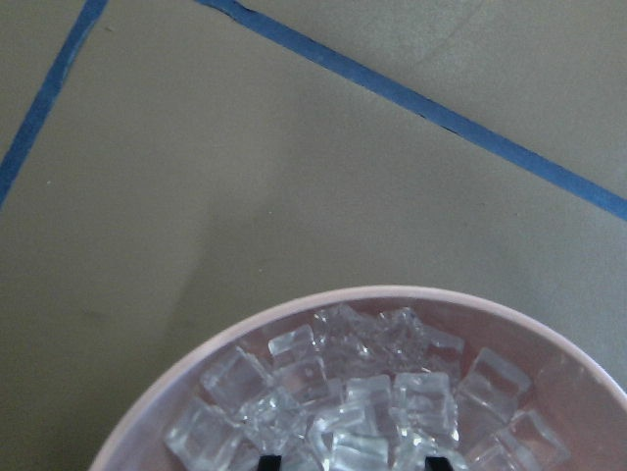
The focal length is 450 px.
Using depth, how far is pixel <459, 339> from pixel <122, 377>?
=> It's about 16.6 centimeters.
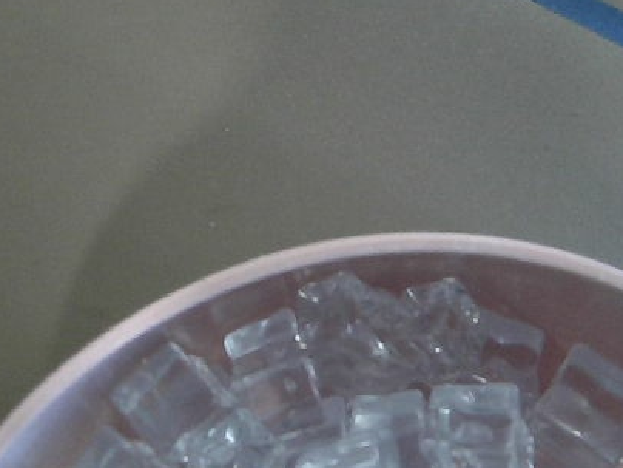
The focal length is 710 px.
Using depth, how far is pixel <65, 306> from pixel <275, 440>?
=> It's about 8.8 centimeters.
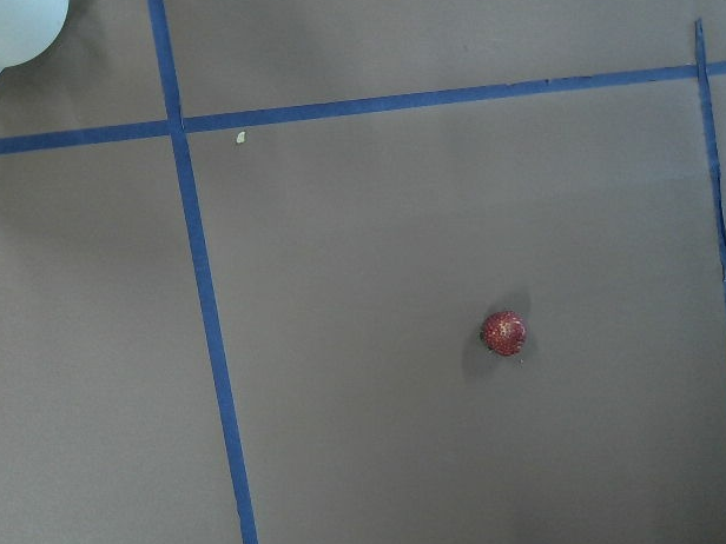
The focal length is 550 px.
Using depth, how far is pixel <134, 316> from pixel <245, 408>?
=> It's about 9.4 centimeters.
